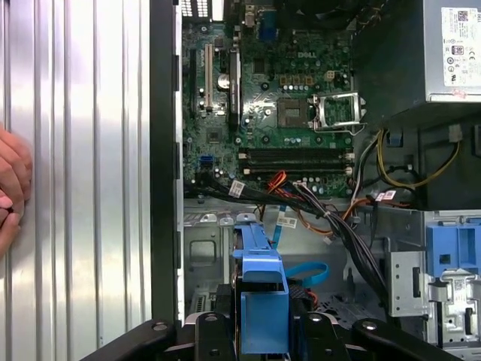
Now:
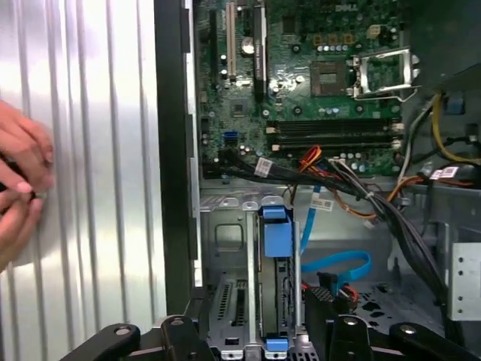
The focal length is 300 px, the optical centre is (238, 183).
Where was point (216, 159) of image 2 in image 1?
[193, 181]
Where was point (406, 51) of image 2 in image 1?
[356, 94]
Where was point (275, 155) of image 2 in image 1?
[246, 178]
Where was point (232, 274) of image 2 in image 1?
[205, 287]
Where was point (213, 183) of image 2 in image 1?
[190, 203]
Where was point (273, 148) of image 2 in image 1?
[245, 172]
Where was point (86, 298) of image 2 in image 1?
[58, 315]
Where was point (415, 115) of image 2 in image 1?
[364, 146]
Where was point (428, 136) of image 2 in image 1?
[374, 164]
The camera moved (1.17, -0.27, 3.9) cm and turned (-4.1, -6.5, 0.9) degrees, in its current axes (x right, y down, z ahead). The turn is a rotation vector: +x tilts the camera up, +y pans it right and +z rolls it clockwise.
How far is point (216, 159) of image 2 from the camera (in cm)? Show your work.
Match in image 1: (193, 181)
Lens distortion: small
Without the rotation = (193, 181) rotated by (4.1, 6.5, -0.9) degrees = (227, 160)
Shift in x = 227 - 216 = 11 px
Pixels from centre = 227 - 238 = -11 px
Depth = (focal length * move right - pixels from centre * move ahead) / shift = (300 * 1.17 - (-11) * 3.9) / 11 = (351 - (-42.9)) / 11 = 393.9 / 11 = 35.8 cm
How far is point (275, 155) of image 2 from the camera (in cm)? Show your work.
Match in image 1: (246, 178)
Lens distortion: small
Without the rotation = (246, 178) rotated by (4.1, 6.5, -0.9) degrees = (280, 156)
Shift in x = 280 - 275 = 5 px, too small to triangulate
Depth ~ 36.6 cm
